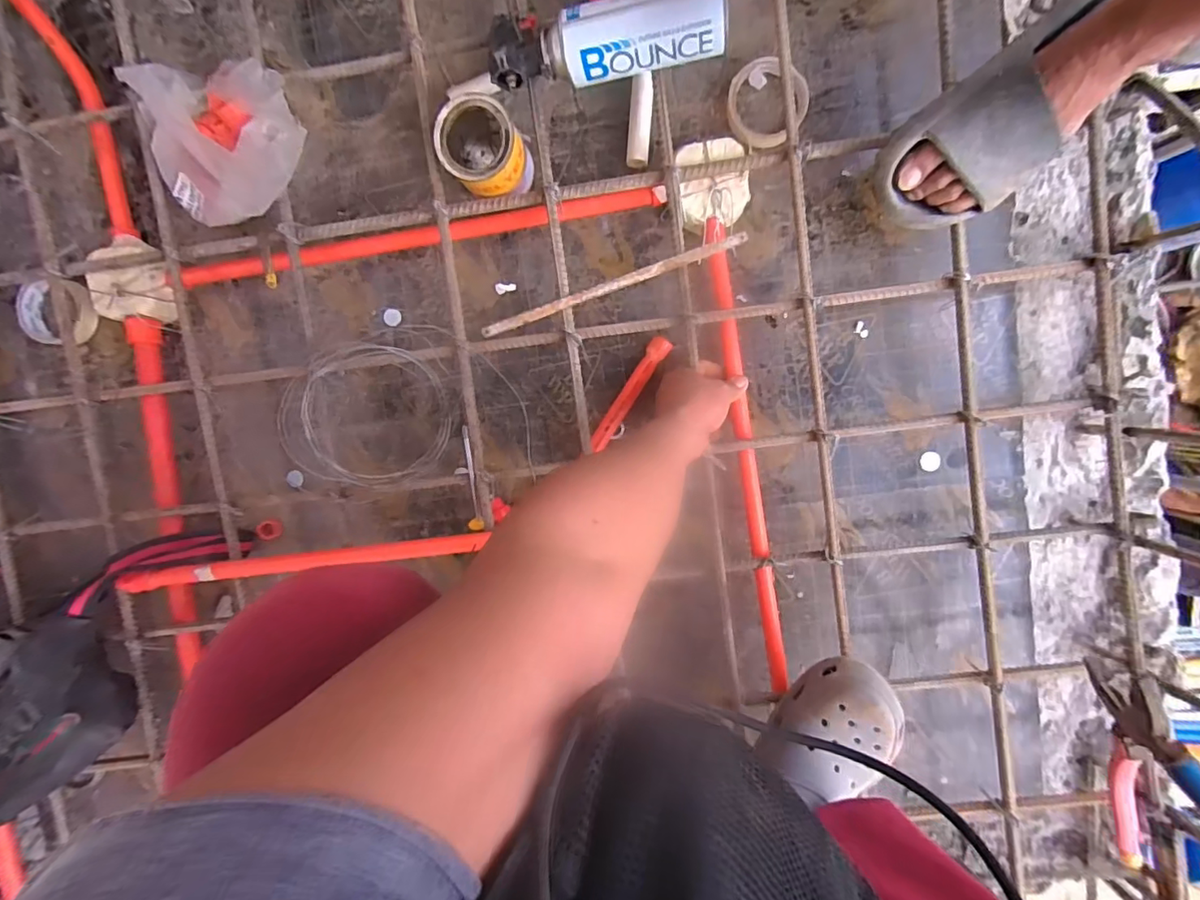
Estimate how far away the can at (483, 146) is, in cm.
60.1
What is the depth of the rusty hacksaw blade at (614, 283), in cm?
59.1
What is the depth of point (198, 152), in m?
0.56
